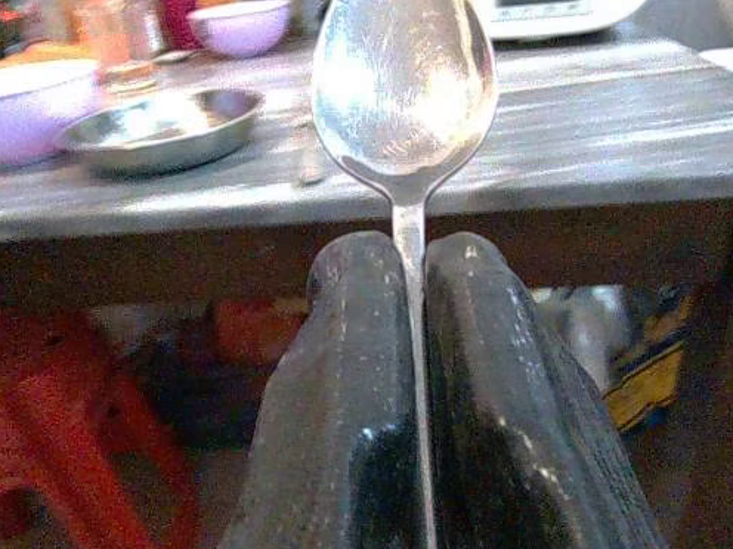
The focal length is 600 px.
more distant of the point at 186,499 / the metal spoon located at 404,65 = the point at 186,499
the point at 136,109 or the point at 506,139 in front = the point at 506,139
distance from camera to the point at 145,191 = 411 millimetres
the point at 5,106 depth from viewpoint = 447 millimetres
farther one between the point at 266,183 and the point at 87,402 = the point at 87,402
